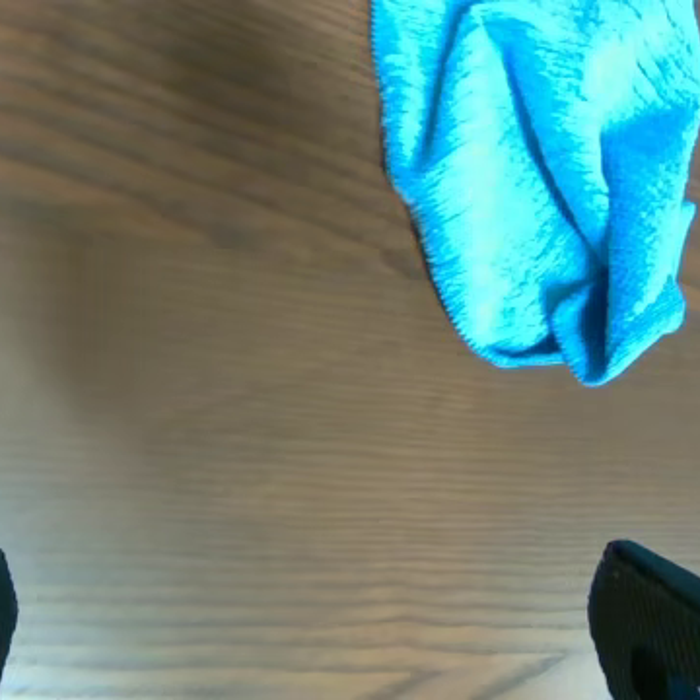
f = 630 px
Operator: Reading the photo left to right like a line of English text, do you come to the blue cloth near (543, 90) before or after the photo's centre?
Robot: after
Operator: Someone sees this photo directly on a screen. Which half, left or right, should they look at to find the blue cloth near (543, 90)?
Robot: right
